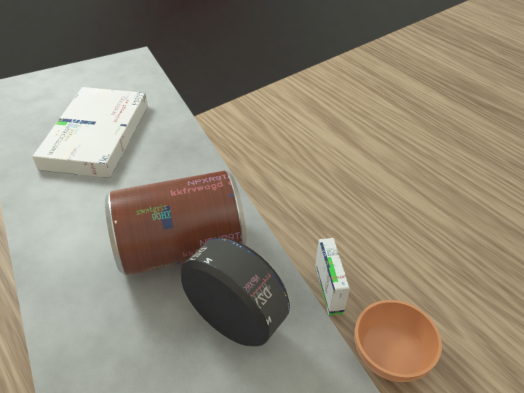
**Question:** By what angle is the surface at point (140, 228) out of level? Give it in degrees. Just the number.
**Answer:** 42

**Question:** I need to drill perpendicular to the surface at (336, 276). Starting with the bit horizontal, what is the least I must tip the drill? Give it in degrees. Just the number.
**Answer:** 90

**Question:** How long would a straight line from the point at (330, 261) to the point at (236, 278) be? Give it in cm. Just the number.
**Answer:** 10.0

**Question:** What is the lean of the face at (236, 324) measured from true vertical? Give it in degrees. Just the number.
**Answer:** 0

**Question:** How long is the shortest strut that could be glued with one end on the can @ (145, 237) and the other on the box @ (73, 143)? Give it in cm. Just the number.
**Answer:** 7.9

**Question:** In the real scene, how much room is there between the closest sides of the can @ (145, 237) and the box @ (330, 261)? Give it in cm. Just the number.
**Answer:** 6.2

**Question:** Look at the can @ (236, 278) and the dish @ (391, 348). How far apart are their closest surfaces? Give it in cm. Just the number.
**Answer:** 5.3

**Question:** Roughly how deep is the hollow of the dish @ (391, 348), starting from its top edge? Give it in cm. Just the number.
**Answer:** 2.0

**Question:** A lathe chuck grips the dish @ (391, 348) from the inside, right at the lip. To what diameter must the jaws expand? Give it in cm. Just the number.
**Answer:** 6.0

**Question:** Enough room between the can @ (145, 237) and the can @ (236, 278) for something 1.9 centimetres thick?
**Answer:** No.

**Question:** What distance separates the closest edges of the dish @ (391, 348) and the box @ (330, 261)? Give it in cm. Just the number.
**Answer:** 1.6

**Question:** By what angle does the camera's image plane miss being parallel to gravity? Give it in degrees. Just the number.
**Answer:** 45

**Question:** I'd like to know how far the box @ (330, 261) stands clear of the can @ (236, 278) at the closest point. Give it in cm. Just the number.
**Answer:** 3.9

